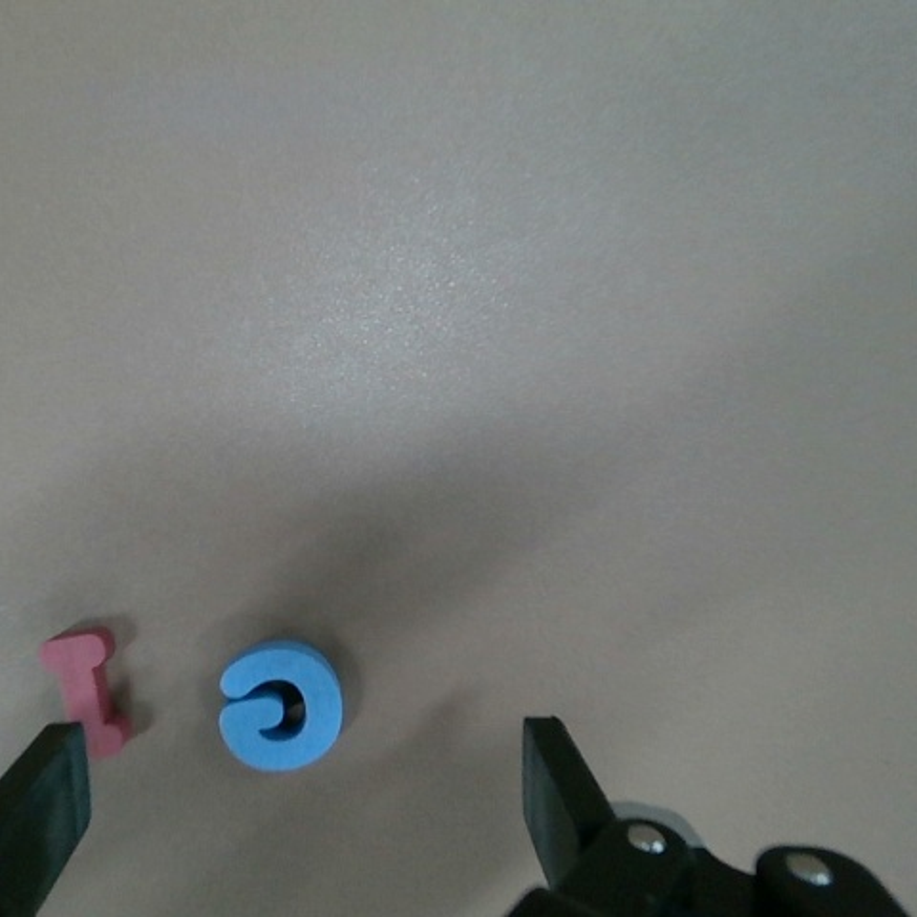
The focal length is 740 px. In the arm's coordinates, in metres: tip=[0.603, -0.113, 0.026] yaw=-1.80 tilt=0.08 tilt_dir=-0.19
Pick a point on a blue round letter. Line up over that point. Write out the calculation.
Blue round letter: at (272, 669)
Going straight down, the gripper lands at: (311, 696)
Error right in the image ≈ -0.009 m
Error up in the image ≈ 0.008 m
Image right, in the arm's axes = (cos(yaw), sin(yaw)) = (cos(-1.80), sin(-1.80)) = (-0.227, -0.974)
Image up, in the arm's axes = (-sin(yaw), cos(yaw)) = (0.974, -0.227)
Move = error right × image right + error up × image up = -0.009 × (-0.227, -0.974) + 0.008 × (0.974, -0.227) = (0.010, 0.007) m
New position = tip + move = (0.603, -0.113) + (0.010, 0.007) = (0.613, -0.106) m
Distance to move = √(0.010² + 0.007²) = 0.012 m
Lined up already (within 0.02 m)? 0.012 < 0.02, so yes
